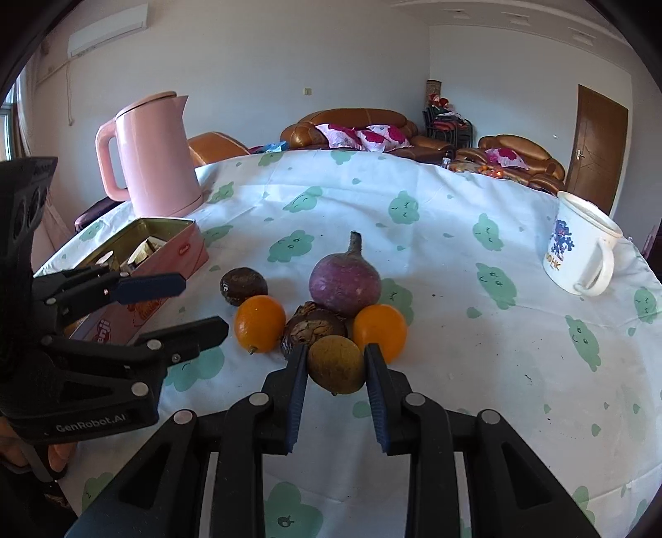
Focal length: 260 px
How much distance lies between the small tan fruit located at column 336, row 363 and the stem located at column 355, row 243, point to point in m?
0.104 meters
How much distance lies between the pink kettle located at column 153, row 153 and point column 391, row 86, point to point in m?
3.835 meters
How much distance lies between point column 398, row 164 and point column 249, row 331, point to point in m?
0.323 meters
